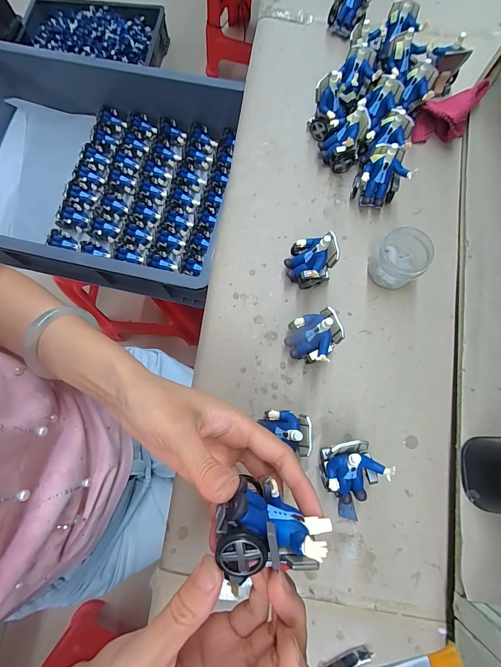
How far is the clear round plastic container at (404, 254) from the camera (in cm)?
33.5
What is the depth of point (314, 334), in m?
0.282
